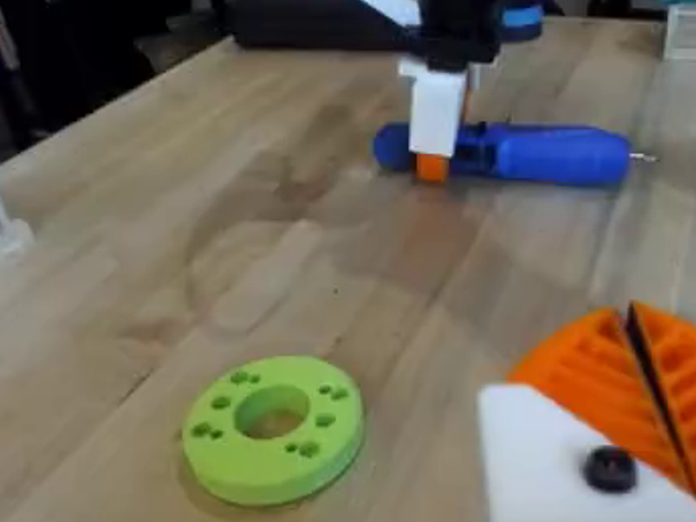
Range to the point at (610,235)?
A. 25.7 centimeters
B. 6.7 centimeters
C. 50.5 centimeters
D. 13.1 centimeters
C
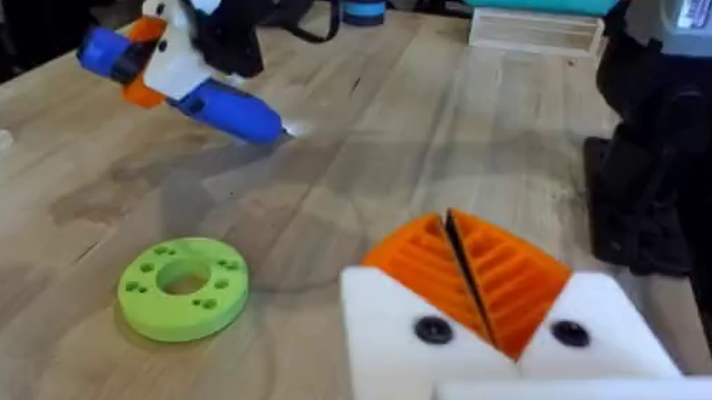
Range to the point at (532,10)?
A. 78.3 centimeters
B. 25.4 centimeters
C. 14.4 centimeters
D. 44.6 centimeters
A
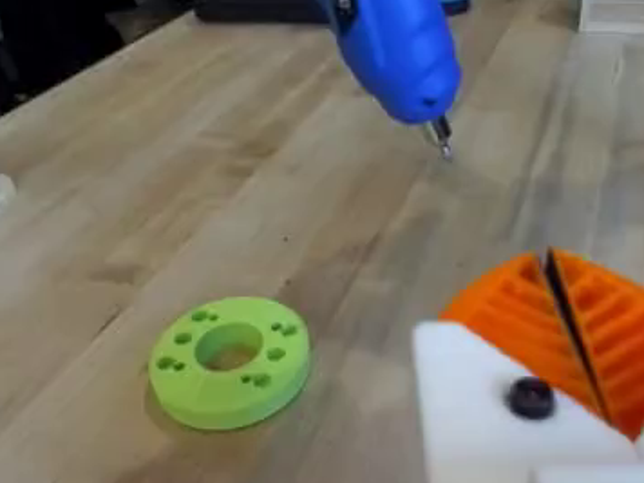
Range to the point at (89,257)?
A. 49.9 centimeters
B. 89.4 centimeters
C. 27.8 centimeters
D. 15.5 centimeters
A
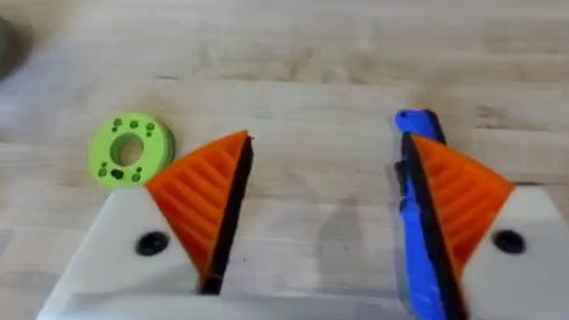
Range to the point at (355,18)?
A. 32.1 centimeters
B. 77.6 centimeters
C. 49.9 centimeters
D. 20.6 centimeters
C
